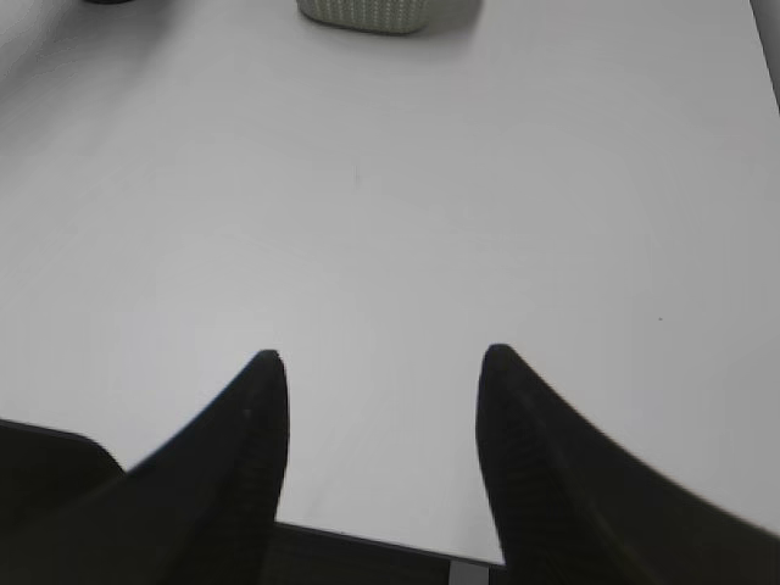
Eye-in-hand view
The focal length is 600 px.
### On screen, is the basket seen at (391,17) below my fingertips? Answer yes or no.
no

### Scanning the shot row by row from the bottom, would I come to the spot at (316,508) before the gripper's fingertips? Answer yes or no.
yes

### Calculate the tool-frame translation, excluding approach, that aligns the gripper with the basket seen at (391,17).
right by 1.3 cm, then up by 5.8 cm

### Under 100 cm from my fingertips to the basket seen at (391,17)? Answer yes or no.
yes

